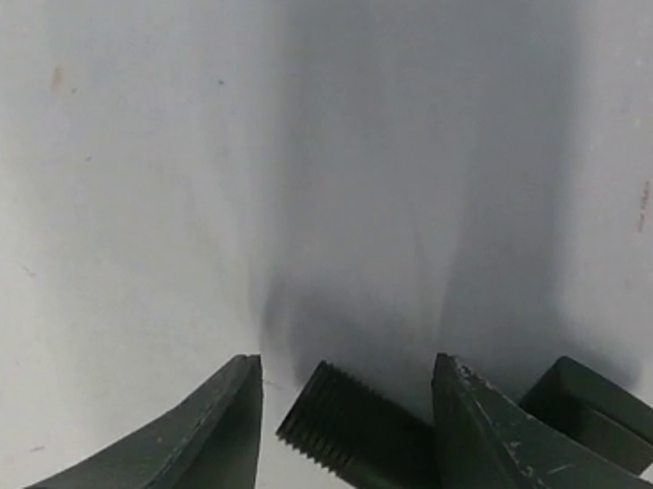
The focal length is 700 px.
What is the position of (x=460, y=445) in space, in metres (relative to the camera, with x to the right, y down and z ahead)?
(0.022, 0.033, 0.112)

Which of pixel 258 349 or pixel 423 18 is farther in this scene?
pixel 258 349

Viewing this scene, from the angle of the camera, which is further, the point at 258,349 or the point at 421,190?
the point at 258,349

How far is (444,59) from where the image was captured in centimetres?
12.6

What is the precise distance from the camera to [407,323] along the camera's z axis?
5.76 inches

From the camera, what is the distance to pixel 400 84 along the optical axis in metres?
0.13

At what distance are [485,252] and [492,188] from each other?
13mm

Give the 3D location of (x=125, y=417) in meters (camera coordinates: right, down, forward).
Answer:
(-0.051, 0.044, 0.177)

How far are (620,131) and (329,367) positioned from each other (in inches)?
2.96

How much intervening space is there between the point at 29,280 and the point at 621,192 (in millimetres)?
134

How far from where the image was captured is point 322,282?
5.84 inches

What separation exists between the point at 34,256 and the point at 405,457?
0.10 metres

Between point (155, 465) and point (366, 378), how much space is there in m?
0.07

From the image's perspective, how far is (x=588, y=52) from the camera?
0.12 meters

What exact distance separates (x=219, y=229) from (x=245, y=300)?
17 millimetres

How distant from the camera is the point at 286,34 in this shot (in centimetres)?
13.2

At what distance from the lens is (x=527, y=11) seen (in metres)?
0.12

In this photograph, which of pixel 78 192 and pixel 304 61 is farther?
pixel 78 192

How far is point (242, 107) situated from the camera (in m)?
0.14

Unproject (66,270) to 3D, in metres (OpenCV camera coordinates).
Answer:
(-0.061, 0.006, 0.165)

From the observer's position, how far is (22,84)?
151 mm
